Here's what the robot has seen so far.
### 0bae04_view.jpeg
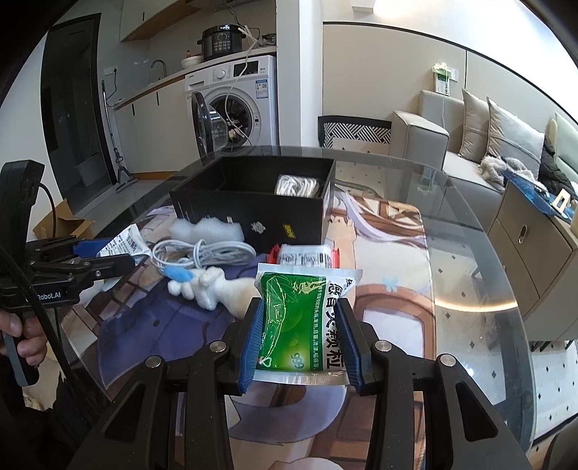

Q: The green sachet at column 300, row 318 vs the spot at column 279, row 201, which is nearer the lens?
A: green sachet at column 300, row 318
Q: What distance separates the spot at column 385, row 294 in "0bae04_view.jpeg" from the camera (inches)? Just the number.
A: 7.8
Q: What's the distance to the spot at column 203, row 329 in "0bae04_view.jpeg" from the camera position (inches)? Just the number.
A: 6.8
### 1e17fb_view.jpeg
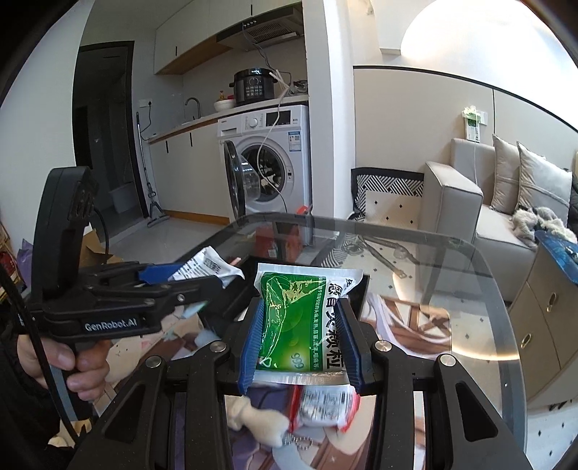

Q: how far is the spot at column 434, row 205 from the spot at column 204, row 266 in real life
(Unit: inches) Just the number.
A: 38.3
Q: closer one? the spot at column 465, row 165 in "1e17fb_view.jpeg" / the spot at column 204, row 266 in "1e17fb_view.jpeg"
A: spot at column 204, row 266 in "1e17fb_view.jpeg"
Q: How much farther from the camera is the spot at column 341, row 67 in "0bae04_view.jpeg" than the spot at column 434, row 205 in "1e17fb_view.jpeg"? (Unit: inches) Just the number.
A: 11.7
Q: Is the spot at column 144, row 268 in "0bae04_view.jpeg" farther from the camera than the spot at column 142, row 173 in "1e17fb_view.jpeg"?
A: No
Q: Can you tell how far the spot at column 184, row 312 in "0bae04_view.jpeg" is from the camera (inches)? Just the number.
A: 7.3
